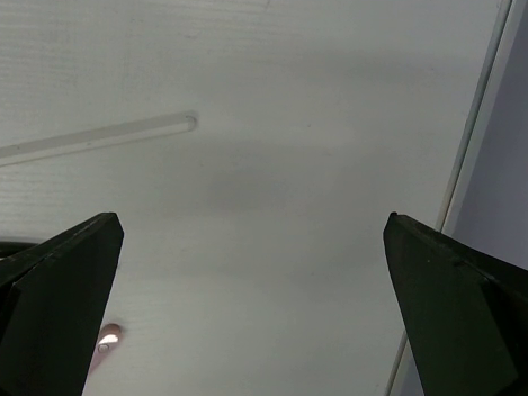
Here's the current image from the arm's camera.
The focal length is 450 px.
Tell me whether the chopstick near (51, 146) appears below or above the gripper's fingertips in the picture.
above
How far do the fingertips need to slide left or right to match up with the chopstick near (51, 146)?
left: 9.4 cm
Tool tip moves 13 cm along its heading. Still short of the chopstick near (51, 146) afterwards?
nope
